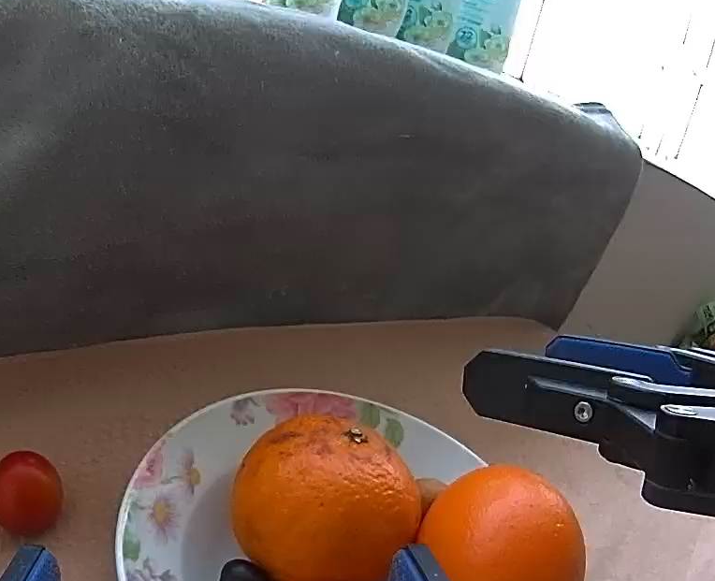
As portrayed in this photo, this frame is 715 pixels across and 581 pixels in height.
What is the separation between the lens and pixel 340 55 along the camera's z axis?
0.265 metres

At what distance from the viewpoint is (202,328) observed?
304 mm

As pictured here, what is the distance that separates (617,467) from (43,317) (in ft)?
1.172

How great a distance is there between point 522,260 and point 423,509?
0.868ft

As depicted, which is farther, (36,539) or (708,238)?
(708,238)

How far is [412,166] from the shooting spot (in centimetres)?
32.3

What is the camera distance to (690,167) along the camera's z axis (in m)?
1.786

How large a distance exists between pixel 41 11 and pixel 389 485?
223 mm

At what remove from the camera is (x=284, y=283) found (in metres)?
0.318

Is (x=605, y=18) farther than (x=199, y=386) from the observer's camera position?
Yes

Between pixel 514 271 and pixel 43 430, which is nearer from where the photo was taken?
pixel 43 430

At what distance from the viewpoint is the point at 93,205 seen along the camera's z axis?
219 millimetres

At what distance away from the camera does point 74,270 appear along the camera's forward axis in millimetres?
227

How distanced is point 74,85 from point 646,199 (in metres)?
0.489

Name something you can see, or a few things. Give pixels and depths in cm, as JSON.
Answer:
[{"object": "grey blanket", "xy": [96, 172], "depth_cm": 21.4}]

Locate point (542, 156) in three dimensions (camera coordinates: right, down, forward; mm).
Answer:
(130, -95, 378)

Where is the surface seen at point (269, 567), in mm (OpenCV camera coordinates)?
(-28, 94, 178)

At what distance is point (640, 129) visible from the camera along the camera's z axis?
175.2 centimetres
